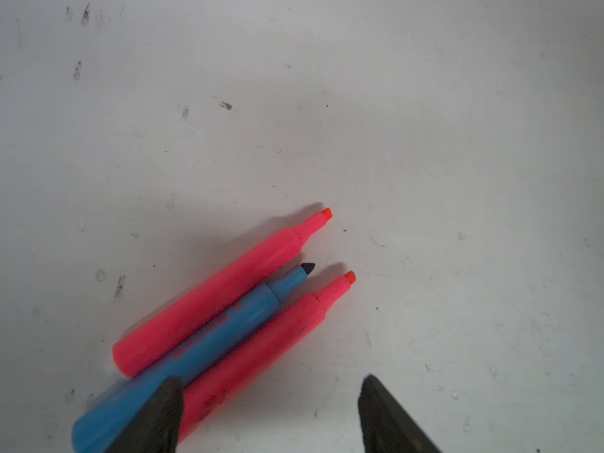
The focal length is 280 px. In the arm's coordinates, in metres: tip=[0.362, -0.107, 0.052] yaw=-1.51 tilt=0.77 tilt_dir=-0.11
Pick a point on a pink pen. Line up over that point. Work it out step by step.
Pink pen: pixel (217, 293)
Spot straight below the gripper: (255, 374)
Offset right in the picture ≈ -0.018 m
Offset up in the picture ≈ 0.032 m
Picture right, in the arm's axes = (cos(yaw), sin(yaw)) = (cos(-1.51), sin(-1.51)) = (0.061, -0.998)
Picture up, in the arm's axes = (-sin(yaw), cos(yaw)) = (0.998, 0.061)
Move = offset right × picture right + offset up × picture up = -0.018 × (0.061, -0.998) + 0.032 × (0.998, 0.061) = (0.031, 0.020) m
Target = tip + move = (0.362, -0.107) + (0.031, 0.020) = (0.393, -0.087) m
Distance to move = √(0.031² + 0.020²) = 0.037 m
Lined up already (within 0.02 m)? 0.037 ≥ 0.02, so no
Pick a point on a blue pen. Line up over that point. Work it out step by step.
Blue pen: pixel (208, 347)
Spot straight below the gripper: (255, 374)
Offset right in the picture ≈ -0.020 m
Offset up in the picture ≈ 0.010 m
Picture right, in the arm's axes = (cos(yaw), sin(yaw)) = (cos(-1.51), sin(-1.51)) = (0.061, -0.998)
Picture up, in the arm's axes = (-sin(yaw), cos(yaw)) = (0.998, 0.061)
Move = offset right × picture right + offset up × picture up = -0.020 × (0.061, -0.998) + 0.010 × (0.998, 0.061) = (0.009, 0.021) m
Target = tip + move = (0.362, -0.107) + (0.009, 0.021) = (0.371, -0.086) m
Distance to move = √(0.009² + 0.021²) = 0.023 m
Lined up already (within 0.02 m)? 0.023 ≥ 0.02, so no
